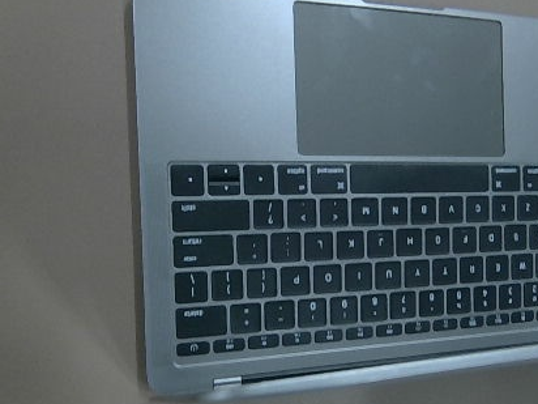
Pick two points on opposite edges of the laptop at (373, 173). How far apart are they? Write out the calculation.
Physical span ≈ 22.1 cm
Opposite edges: (368, 2), (380, 380)
Span in the image = √((380 - 368)² + (380 - 2)²) = 378 px
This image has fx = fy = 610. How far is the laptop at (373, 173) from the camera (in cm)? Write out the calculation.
Distance from the camera = focal length · physical span / span in the image = 610 · 22.1 / 378 = 35.7 cm
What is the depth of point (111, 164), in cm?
31.4
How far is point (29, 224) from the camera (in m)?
0.30
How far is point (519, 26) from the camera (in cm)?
38.6
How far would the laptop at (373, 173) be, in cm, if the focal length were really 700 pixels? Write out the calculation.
Distance from the camera = focal length · physical span / span in the image = 700 · 22.1 / 378 = 40.9 cm
